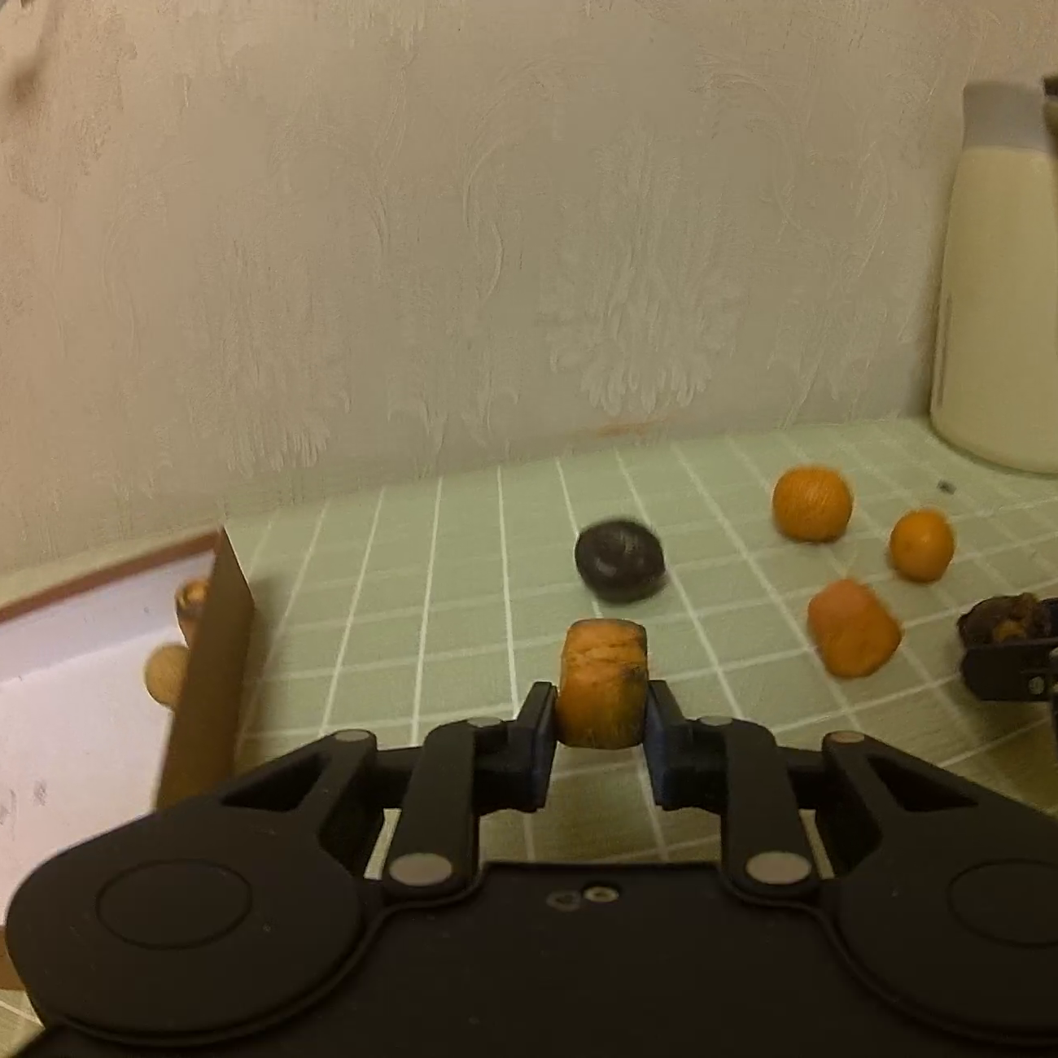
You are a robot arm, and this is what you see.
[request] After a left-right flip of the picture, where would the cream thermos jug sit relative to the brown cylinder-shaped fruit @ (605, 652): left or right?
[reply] left
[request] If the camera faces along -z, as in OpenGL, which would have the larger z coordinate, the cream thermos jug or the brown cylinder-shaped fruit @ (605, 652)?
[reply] the brown cylinder-shaped fruit
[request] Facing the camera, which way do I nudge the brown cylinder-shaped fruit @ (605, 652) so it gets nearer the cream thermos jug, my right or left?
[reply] left
